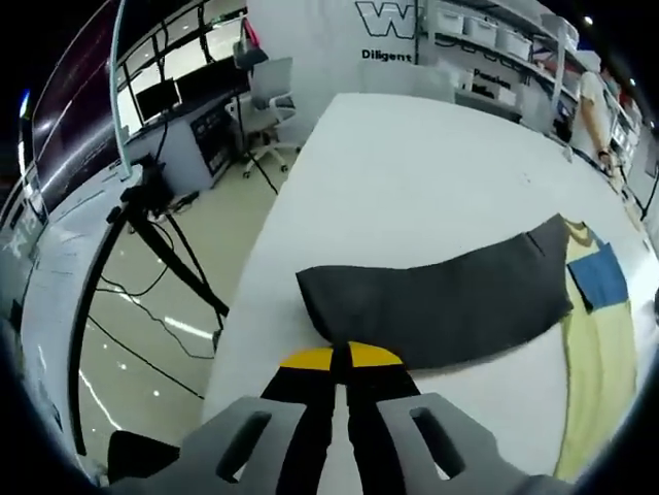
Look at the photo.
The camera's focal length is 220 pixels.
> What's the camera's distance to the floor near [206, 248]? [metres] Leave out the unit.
1.29
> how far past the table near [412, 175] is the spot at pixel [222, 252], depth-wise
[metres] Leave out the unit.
0.96
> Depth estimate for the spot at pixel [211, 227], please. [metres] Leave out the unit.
1.41
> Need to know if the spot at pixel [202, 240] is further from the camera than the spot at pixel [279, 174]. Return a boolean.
false
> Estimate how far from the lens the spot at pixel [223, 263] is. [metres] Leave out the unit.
1.21
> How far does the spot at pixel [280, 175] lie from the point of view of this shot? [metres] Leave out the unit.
1.72
